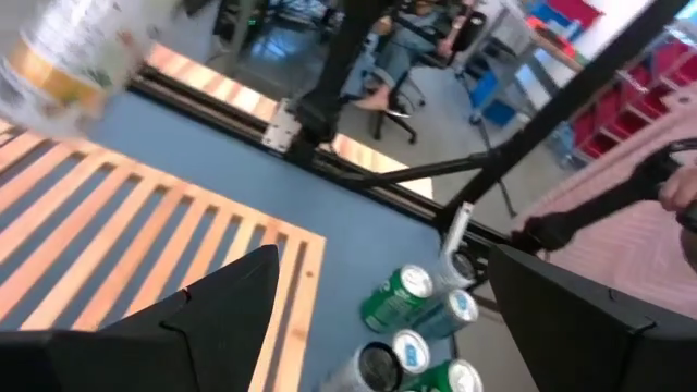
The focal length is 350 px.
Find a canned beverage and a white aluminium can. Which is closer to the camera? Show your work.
Canned beverage: pixel (400, 297), depth ≈ 51.9 cm
White aluminium can: pixel (83, 47), depth ≈ 22.3 cm
Comparison: 22.3 < 51.9
Closer to the camera: white aluminium can
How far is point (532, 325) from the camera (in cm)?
8.5
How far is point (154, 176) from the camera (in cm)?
37.3
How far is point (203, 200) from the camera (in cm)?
38.4
